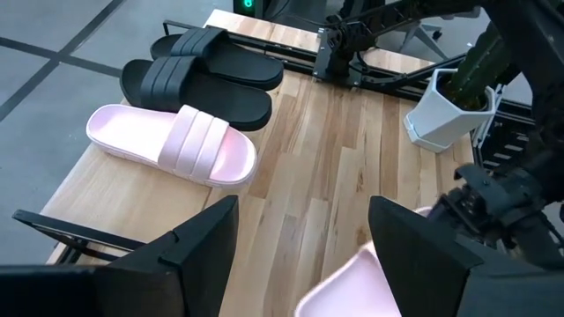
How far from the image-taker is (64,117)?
1.641 meters

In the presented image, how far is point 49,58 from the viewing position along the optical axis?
6.134 ft

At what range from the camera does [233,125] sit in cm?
44.8

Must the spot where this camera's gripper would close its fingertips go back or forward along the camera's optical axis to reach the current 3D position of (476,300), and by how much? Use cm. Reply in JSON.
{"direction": "back", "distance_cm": 5.3}

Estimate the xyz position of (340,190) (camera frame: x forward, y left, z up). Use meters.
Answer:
(0.607, -0.120, -0.063)

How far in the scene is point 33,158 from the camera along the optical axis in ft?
4.891

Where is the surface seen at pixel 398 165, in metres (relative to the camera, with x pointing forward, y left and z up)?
(0.657, -0.265, -0.012)

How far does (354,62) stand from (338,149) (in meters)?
0.259

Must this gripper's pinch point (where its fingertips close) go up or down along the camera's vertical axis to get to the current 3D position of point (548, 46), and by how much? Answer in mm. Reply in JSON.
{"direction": "up", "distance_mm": 150}

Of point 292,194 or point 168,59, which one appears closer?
point 168,59

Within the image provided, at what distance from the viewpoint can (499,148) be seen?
2.711ft

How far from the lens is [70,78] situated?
1.799 metres

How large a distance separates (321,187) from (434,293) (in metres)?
0.538

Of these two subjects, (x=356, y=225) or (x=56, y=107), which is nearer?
(x=356, y=225)

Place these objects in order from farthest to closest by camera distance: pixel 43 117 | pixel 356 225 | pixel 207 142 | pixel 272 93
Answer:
pixel 43 117, pixel 272 93, pixel 356 225, pixel 207 142

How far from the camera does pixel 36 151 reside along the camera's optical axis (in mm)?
1511

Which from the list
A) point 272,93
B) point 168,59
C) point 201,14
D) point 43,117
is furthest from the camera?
point 201,14

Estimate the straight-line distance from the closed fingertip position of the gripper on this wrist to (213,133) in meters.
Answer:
0.326

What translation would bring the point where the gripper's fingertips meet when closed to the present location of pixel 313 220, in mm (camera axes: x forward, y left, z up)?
(454, -48, -98)

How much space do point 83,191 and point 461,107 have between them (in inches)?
30.52

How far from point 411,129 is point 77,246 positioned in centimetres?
71.8

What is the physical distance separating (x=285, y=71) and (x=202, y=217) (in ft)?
2.449

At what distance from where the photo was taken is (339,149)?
0.663m

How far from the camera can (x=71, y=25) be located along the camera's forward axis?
2.055 m

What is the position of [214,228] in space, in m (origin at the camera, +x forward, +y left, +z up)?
(0.077, 0.019, -0.018)

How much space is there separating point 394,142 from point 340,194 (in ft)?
0.687

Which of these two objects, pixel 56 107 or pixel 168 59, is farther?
pixel 56 107
